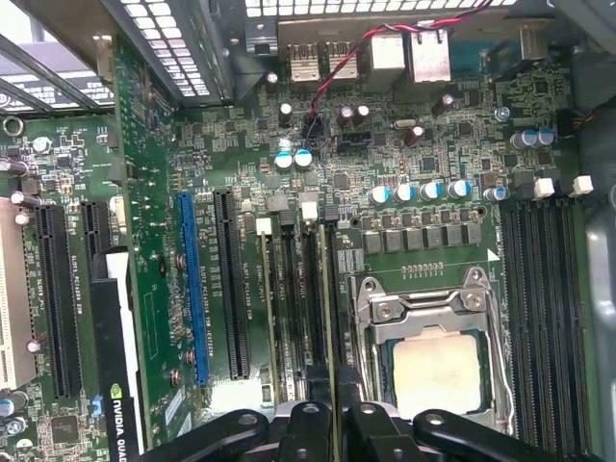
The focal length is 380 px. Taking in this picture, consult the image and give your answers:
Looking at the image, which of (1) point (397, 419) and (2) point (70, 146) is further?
(2) point (70, 146)

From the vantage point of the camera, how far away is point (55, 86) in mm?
153

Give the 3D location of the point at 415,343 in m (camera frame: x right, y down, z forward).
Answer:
(0.054, 0.053, 0.188)

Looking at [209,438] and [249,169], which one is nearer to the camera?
[209,438]

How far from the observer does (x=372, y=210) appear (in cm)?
19.2

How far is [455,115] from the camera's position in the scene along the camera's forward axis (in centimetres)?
19.6

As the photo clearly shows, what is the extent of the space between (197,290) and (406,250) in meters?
0.105

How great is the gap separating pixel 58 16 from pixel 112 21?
0.044 ft

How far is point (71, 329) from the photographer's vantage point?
180mm

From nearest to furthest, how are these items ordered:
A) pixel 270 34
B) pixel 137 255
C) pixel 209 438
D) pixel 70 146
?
pixel 209 438, pixel 137 255, pixel 270 34, pixel 70 146

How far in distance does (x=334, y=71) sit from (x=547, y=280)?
0.498 ft

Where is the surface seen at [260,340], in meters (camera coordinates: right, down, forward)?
(-0.023, 0.051, 0.188)

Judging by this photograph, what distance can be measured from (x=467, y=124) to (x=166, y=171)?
149mm

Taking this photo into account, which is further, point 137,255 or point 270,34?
point 270,34

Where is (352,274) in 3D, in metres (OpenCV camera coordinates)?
(0.023, 0.019, 0.192)

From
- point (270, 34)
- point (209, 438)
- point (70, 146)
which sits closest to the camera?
point (209, 438)

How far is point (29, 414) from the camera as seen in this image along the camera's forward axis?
181 mm

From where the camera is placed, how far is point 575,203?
0.613 feet

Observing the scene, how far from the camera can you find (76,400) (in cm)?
18.2

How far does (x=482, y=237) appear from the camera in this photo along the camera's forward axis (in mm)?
197

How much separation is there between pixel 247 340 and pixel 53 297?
9.3cm

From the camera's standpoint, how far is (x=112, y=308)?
117 mm

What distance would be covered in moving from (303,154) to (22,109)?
5.11 inches
